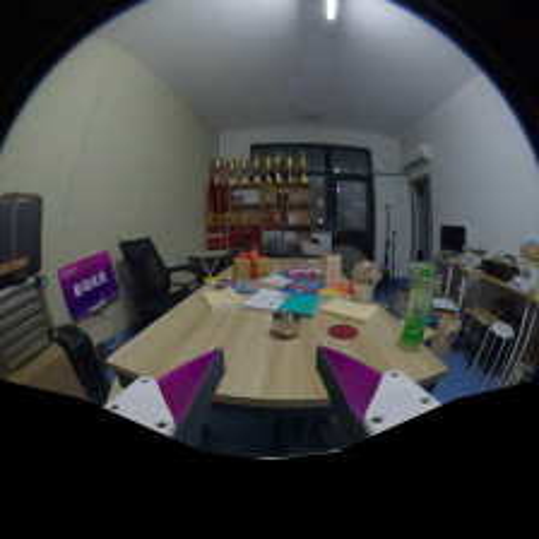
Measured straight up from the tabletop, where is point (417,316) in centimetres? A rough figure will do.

10 cm

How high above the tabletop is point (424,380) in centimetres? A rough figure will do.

0 cm

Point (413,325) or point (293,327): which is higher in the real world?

Point (413,325)

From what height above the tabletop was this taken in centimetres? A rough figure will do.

30 cm

